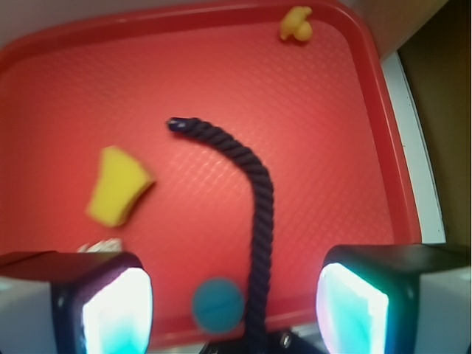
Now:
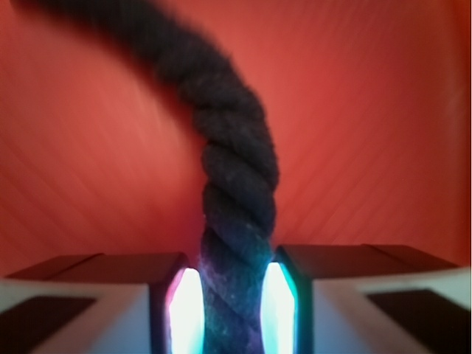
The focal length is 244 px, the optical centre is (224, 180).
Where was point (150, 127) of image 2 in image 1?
[221, 167]
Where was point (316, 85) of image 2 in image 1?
[290, 139]
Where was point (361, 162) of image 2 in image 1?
[318, 170]
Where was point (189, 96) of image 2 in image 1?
[236, 153]
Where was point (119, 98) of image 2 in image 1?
[208, 158]
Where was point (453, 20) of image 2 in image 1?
[367, 85]
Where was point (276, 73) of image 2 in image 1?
[271, 137]
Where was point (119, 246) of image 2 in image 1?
[214, 218]
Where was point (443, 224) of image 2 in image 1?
[375, 196]
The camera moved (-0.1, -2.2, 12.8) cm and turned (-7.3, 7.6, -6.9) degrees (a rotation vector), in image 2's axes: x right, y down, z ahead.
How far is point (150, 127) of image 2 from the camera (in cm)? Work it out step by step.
Same point in image 1: (221, 167)
Lens distortion: small
Corrected for the turn = (221, 167) rotated by (7.3, -7.6, 6.9) degrees = (192, 133)
Disparity in x = 192 - 150 = 42 px
Pixels from centre = 192 - 224 = -32 px
Depth = (focal length · move right - pixels from centre · move ahead) / disparity = (244 · (-0.1) - (-32) · 12.8) / 42 = (-24.4 - (-409.6)) / 42 = 385.2 / 42 = 9.2 cm
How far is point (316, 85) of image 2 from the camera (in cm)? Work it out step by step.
Same point in image 1: (290, 139)
Lens distortion: small
Corrected for the turn = (290, 139) rotated by (7.3, -7.6, 6.9) degrees = (264, 114)
Disparity in x = 264 - 316 = -52 px
Pixels from centre = 264 - 224 = 40 px
Depth = (focal length · move right - pixels from centre · move ahead) / disparity = (244 · (-0.1) - 40 · 12.8) / (-52) = (-24.4 - 512) / (-52) = -536.4 / (-52) = 10.3 cm
